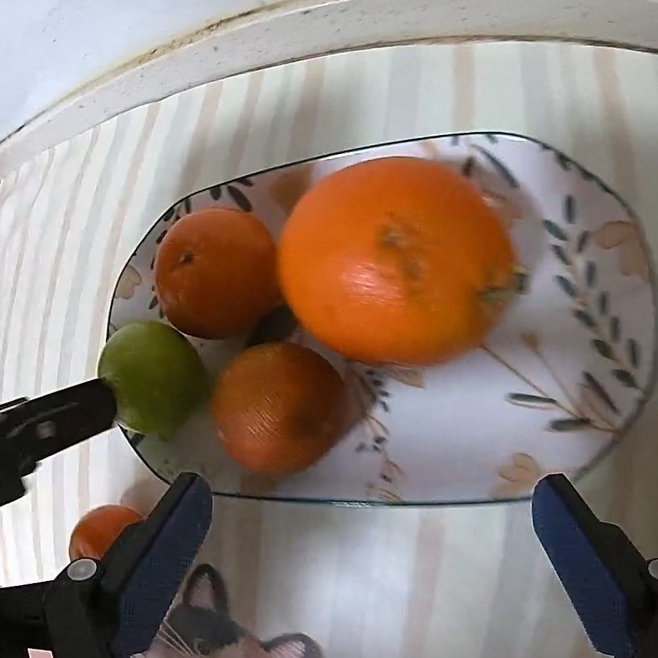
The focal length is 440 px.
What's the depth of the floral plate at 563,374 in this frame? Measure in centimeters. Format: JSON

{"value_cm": 17.1}

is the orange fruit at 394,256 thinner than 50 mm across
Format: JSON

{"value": false}

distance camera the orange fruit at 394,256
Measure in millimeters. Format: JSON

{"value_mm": 121}

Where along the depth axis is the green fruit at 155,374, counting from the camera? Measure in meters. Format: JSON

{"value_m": 0.172}

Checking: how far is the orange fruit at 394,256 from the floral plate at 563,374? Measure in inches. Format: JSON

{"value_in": 3.8}

